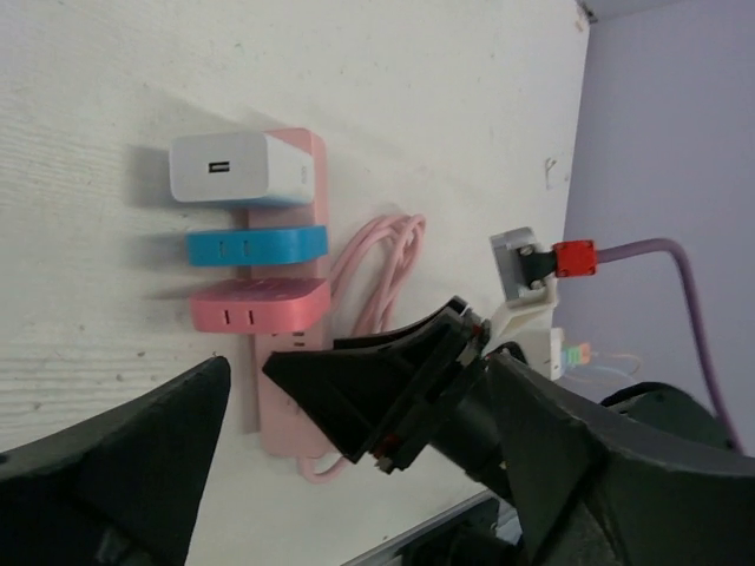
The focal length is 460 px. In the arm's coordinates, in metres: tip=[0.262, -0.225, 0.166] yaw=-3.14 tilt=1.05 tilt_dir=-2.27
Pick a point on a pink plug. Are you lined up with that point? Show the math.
Pink plug: pixel (258, 307)
Where the gripper would land if lowered vertically: (151, 307)
Offset right in the picture ≈ 0.022 m
Offset up in the picture ≈ 0.006 m
Picture right, in the arm's axes = (cos(yaw), sin(yaw)) = (cos(-3.14), sin(-3.14)) = (-1.000, -0.002)
Picture up, in the arm's axes = (-sin(yaw), cos(yaw)) = (0.002, -1.000)
Move = offset right × picture right + offset up × picture up = 0.022 × (-1.000, -0.002) + 0.006 × (0.002, -1.000) = (-0.022, -0.006) m
Target = tip + move = (0.262, -0.225) + (-0.022, -0.006) = (0.240, -0.231) m
Length of the move = √((-0.022)² + (-0.006)²) = 0.023 m
Lined up (within 0.02 m)? 0.023 ≥ 0.02, so no
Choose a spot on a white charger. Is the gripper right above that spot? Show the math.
White charger: pixel (235, 168)
Where the gripper would land if lowered vertically: (151, 307)
Offset right in the picture ≈ 0.016 m
Offset up in the picture ≈ 0.071 m
Picture right, in the arm's axes = (cos(yaw), sin(yaw)) = (cos(-3.14), sin(-3.14)) = (-1.000, -0.002)
Picture up, in the arm's axes = (-sin(yaw), cos(yaw)) = (0.002, -1.000)
Move = offset right × picture right + offset up × picture up = 0.016 × (-1.000, -0.002) + 0.071 × (0.002, -1.000) = (-0.016, -0.071) m
Target = tip + move = (0.262, -0.225) + (-0.016, -0.071) = (0.246, -0.296) m
Length of the move = √((-0.016)² + (-0.071)²) = 0.073 m
Lined up (within 0.02 m)? 0.073 ≥ 0.02, so no
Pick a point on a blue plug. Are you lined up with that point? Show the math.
Blue plug: pixel (253, 245)
Where the gripper would land if lowered vertically: (151, 307)
Offset right in the picture ≈ 0.018 m
Offset up in the picture ≈ 0.035 m
Picture right, in the arm's axes = (cos(yaw), sin(yaw)) = (cos(-3.14), sin(-3.14)) = (-1.000, -0.002)
Picture up, in the arm's axes = (-sin(yaw), cos(yaw)) = (0.002, -1.000)
Move = offset right × picture right + offset up × picture up = 0.018 × (-1.000, -0.002) + 0.035 × (0.002, -1.000) = (-0.018, -0.035) m
Target = tip + move = (0.262, -0.225) + (-0.018, -0.035) = (0.244, -0.260) m
Length of the move = √((-0.018)² + (-0.035)²) = 0.039 m
Lined up (within 0.02 m)? 0.039 ≥ 0.02, so no
